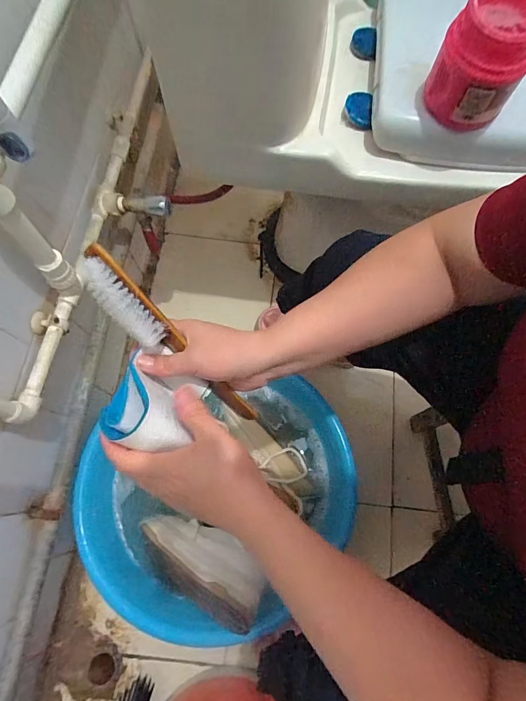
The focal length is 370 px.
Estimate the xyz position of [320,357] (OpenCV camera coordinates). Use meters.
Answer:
(0.055, 0.007, 0.345)

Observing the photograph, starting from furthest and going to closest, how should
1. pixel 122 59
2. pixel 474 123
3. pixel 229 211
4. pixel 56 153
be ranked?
pixel 229 211
pixel 122 59
pixel 56 153
pixel 474 123

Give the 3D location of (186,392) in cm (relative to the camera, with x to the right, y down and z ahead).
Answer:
(-6.2, 3.5, 30.3)

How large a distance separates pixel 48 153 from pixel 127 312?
47.8 cm

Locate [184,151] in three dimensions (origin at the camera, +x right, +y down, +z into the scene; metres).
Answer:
(-0.108, -0.277, 0.525)

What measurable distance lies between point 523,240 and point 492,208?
0.039 m

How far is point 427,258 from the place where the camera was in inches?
12.58

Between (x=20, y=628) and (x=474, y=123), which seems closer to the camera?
(x=474, y=123)

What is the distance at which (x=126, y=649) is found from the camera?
65.4 centimetres

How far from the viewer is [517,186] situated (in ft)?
0.963

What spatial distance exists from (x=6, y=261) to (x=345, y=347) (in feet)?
1.455

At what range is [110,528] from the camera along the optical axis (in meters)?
0.633

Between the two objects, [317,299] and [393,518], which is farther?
[393,518]

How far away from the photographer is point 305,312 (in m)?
0.333

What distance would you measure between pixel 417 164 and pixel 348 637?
55.2cm

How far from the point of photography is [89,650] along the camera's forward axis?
0.655 meters

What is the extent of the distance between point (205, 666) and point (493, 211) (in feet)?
2.705

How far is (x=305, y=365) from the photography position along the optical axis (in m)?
0.345

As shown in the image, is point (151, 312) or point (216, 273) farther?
point (216, 273)

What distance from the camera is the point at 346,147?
53.3 cm

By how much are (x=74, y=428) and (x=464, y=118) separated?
0.693 m

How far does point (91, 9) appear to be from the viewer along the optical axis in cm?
60.2

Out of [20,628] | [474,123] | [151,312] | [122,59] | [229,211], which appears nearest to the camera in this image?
[151,312]
